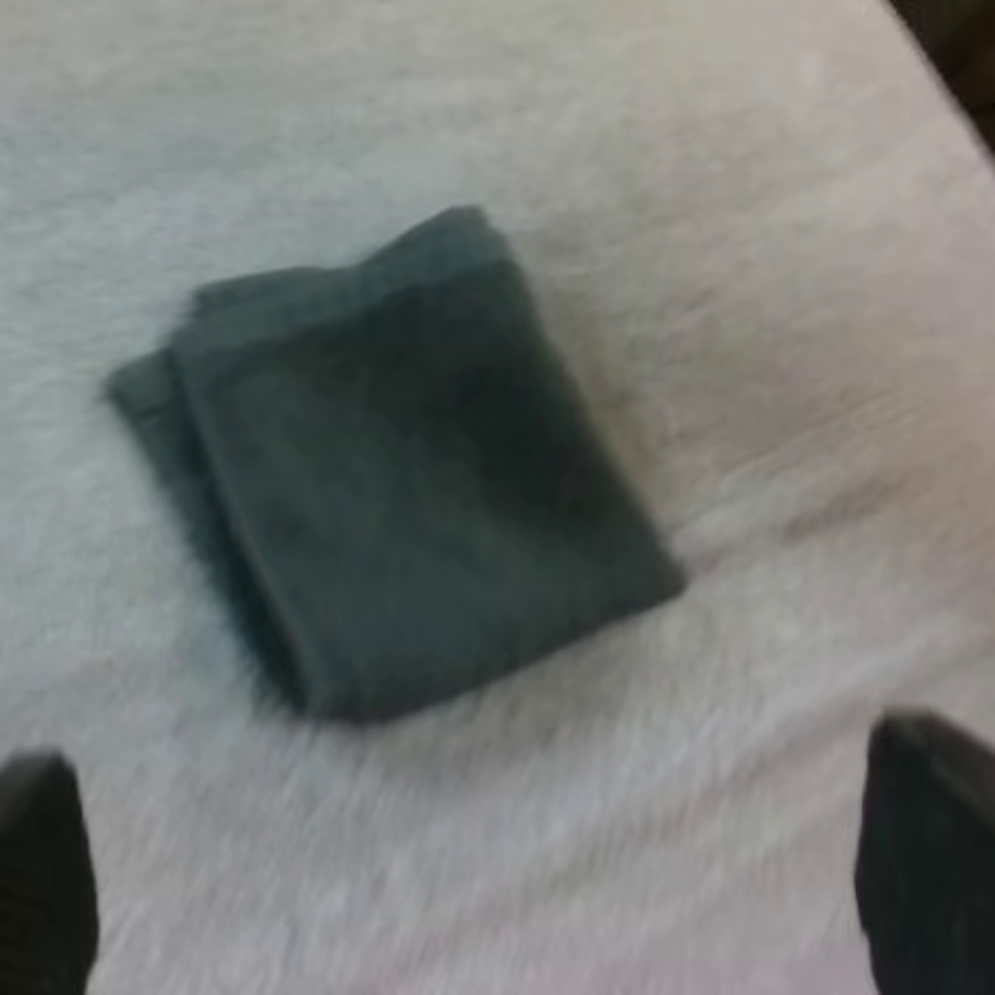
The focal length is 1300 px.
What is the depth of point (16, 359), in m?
0.394
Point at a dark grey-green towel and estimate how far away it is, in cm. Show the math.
Position in the image: (412, 517)
Endpoints: (284, 271), (499, 677)
Apparent size = √((499 − 284)² + (677 − 271)²) = 459 px
Actual size ≈ 15.4 cm
Distance from the camera = focal length × actual size / apparent size = 1300 × 15.4 / 459 = 43.6 cm
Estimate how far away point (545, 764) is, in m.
0.411
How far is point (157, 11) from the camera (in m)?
0.483
